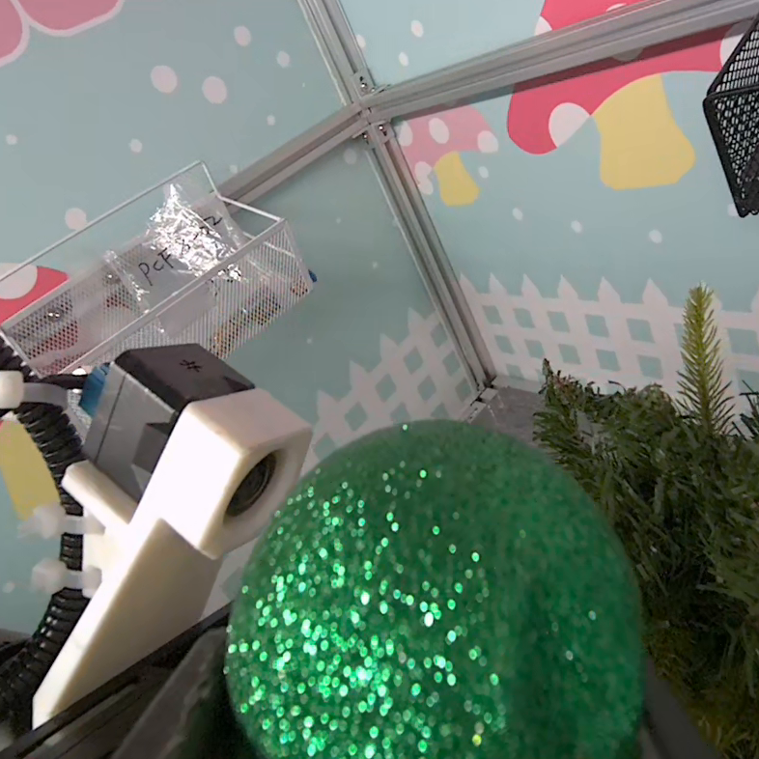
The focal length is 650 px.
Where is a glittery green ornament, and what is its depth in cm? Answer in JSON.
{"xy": [435, 660], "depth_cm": 7.0}
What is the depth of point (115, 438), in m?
0.16
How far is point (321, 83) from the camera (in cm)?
84.7
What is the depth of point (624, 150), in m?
0.66
